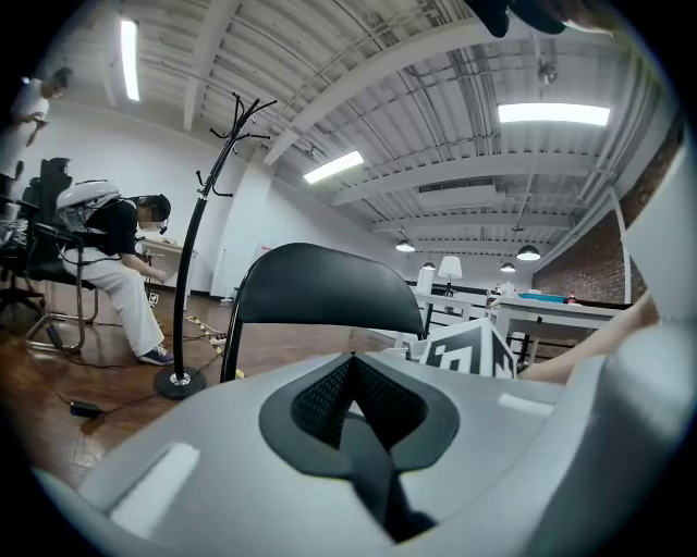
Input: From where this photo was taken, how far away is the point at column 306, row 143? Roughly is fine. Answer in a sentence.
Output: From the viewpoint of this photo, the point at column 306, row 143 is 217 centimetres away.
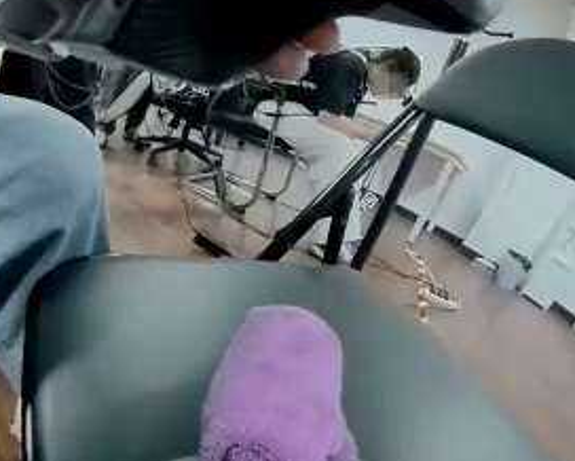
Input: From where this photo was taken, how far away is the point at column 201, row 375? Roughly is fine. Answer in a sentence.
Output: From the viewpoint of this photo, the point at column 201, row 375 is 17 centimetres away.
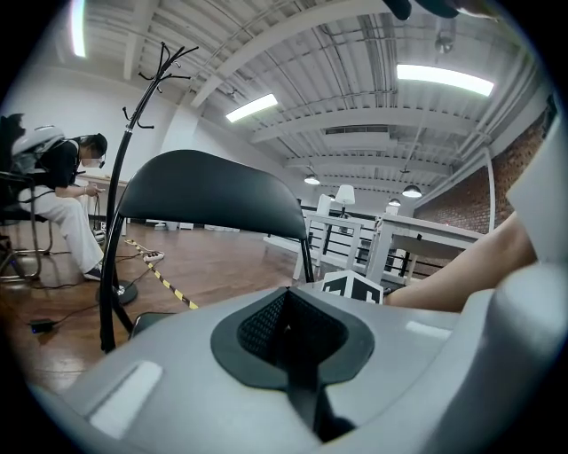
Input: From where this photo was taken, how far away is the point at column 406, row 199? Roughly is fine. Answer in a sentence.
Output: From the viewpoint of this photo, the point at column 406, row 199 is 394 centimetres away.
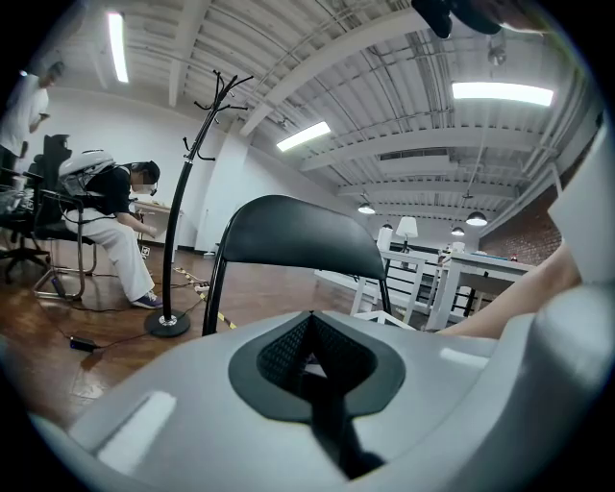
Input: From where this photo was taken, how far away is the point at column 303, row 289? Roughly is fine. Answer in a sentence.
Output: From the viewpoint of this photo, the point at column 303, row 289 is 201 centimetres away.
